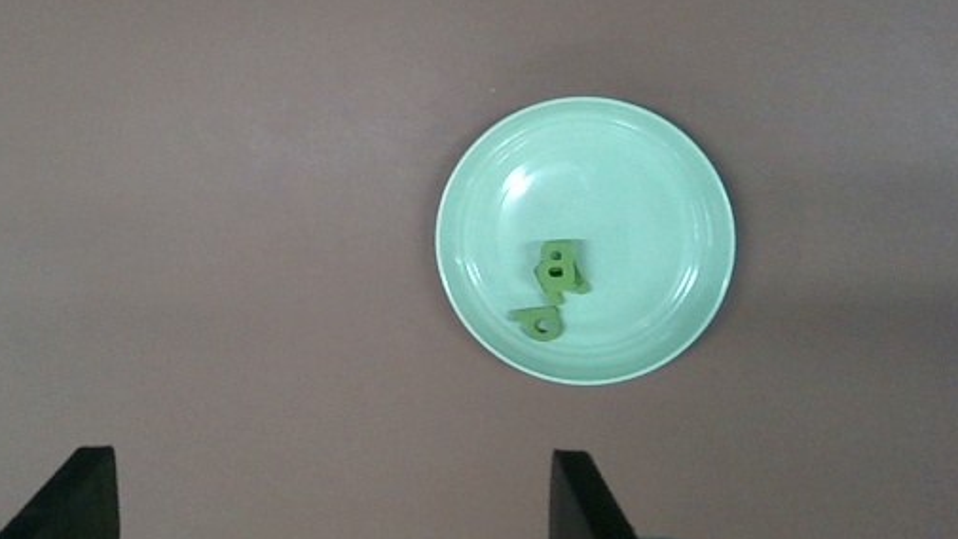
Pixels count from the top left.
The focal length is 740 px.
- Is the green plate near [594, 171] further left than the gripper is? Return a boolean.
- false
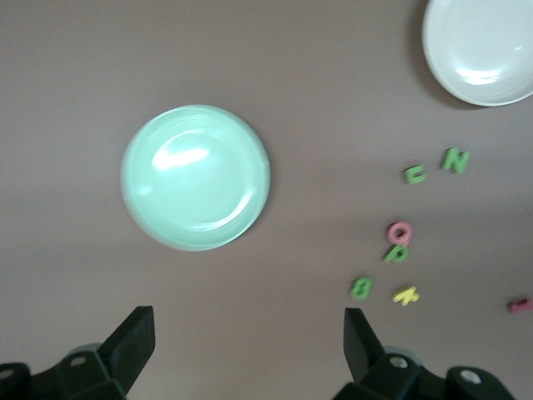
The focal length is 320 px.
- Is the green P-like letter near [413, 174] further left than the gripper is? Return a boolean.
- false
